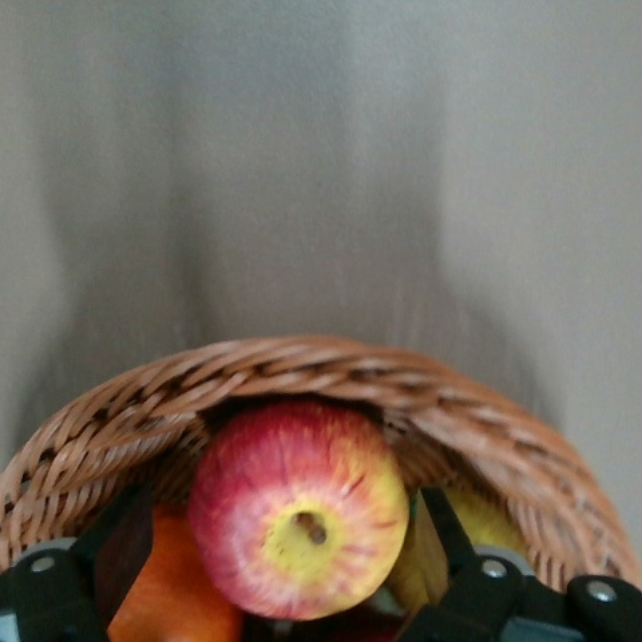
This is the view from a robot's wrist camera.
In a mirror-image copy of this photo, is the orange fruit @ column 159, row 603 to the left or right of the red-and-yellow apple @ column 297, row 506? Right
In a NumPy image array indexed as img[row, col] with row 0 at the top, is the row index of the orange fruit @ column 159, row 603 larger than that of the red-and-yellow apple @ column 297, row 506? Yes
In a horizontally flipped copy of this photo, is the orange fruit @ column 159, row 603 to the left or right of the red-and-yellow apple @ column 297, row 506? Right
